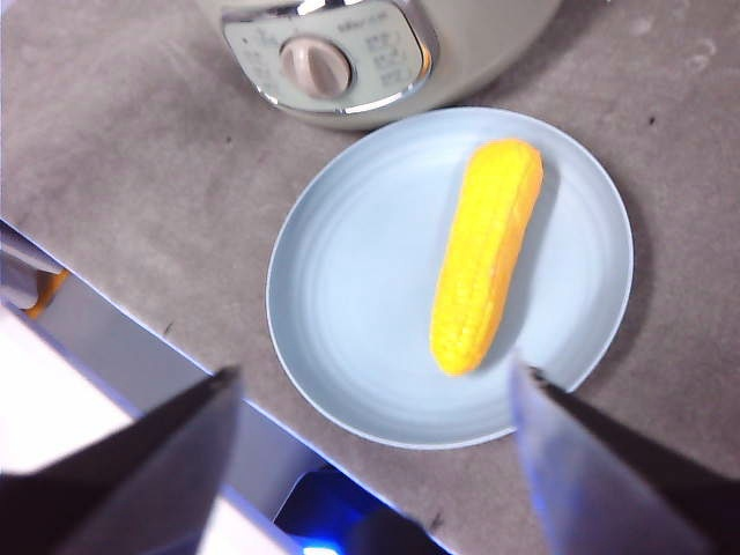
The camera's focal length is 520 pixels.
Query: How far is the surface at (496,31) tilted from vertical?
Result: 2 degrees
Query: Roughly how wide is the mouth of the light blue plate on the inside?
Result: 19 cm
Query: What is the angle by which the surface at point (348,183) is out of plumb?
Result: 47 degrees
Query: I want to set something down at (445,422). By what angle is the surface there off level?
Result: 32 degrees
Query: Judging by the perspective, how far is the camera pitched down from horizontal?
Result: 58 degrees
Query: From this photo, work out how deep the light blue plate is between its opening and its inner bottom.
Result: 2 cm
